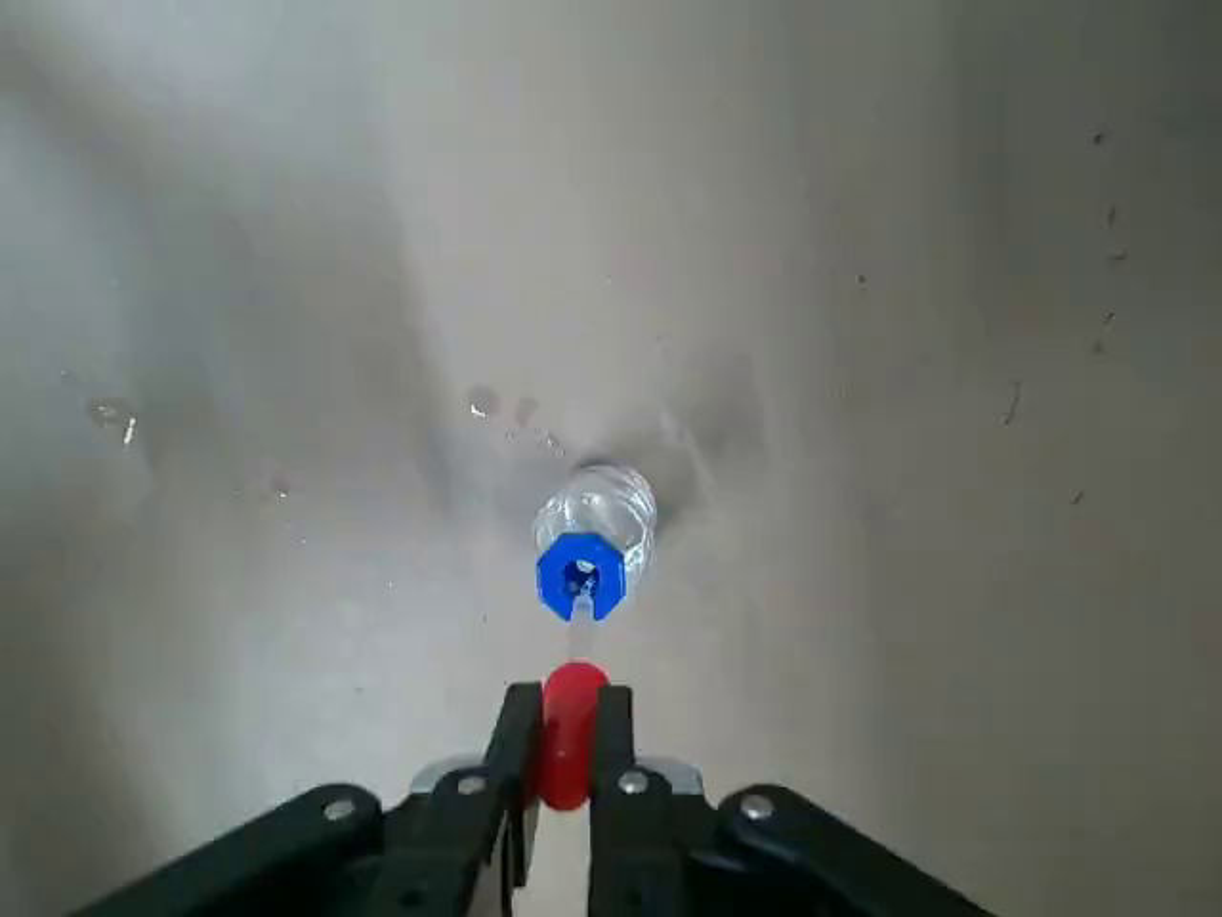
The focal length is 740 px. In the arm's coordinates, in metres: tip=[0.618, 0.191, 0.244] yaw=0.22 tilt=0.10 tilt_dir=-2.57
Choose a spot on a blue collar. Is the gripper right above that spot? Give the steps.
Blue collar: pixel (583, 568)
Where the gripper would land: (630, 533)
Offset right in the image ≈ -0.017 m
Offset up in the image ≈ -0.009 m
Image right, in the arm's axes = (cos(yaw), sin(yaw)) = (cos(0.22), sin(0.22)) = (0.976, 0.218)
Image up, in the arm's axes = (-sin(yaw), cos(yaw)) = (-0.218, 0.976)
Move = offset right × image right + offset up × image up = -0.017 × (0.976, 0.218) + (-0.009) × (-0.218, 0.976) = (-0.015, -0.012) m
New position = tip + move = (0.618, 0.191) + (-0.015, -0.012) = (0.603, 0.179) m
Length of the move = √((-0.015)² + (-0.012)²) = 0.019 m
Lined up (within 0.02 m)? 0.019 < 0.02, so yes
